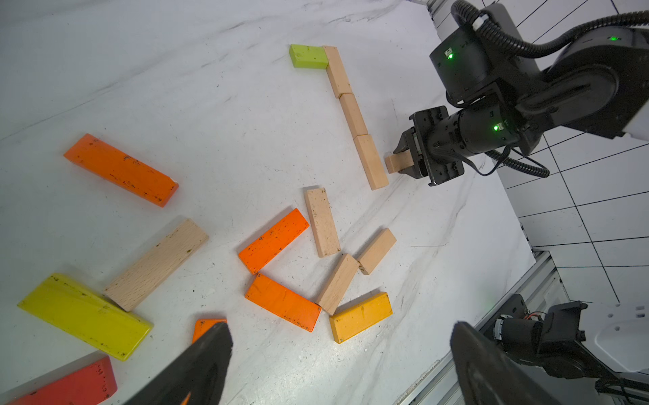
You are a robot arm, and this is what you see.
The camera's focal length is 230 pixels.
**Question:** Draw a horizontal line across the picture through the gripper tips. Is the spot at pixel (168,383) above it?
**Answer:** Nope.

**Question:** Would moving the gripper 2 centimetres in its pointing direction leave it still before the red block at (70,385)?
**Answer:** yep

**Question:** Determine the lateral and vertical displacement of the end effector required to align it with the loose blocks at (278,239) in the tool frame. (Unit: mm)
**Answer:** To center the loose blocks at (278,239) on the tool axis, the gripper moves 68 millimetres left and 77 millimetres down.

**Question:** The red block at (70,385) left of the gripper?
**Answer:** yep

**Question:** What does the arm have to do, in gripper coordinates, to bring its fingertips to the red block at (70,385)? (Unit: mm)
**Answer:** In the gripper frame, the offset from the fingertips to the red block at (70,385) is 212 millimetres left, 117 millimetres down and 39 millimetres forward.

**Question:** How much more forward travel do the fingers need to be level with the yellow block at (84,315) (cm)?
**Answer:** The yellow block at (84,315): 7.0 centimetres.

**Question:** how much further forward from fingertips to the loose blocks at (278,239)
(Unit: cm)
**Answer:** Approx. 16.9 centimetres.

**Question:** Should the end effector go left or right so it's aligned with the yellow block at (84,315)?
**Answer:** Left!

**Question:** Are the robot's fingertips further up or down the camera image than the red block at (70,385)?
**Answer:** In the camera image, the robot's fingertips appear further up.

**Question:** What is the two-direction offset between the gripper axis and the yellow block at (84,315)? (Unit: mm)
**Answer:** Move the gripper 213 millimetres left and 80 millimetres down.

